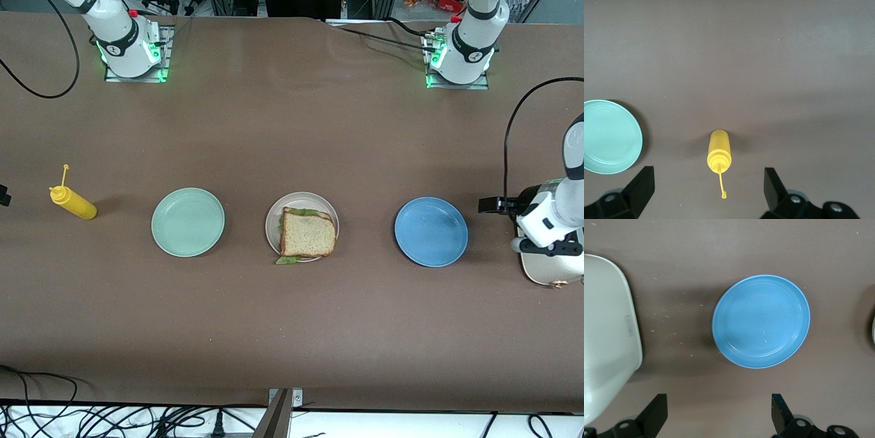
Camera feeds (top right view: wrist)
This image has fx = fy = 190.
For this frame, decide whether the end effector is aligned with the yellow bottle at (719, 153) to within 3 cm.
no
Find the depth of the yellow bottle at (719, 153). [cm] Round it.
around 36 cm
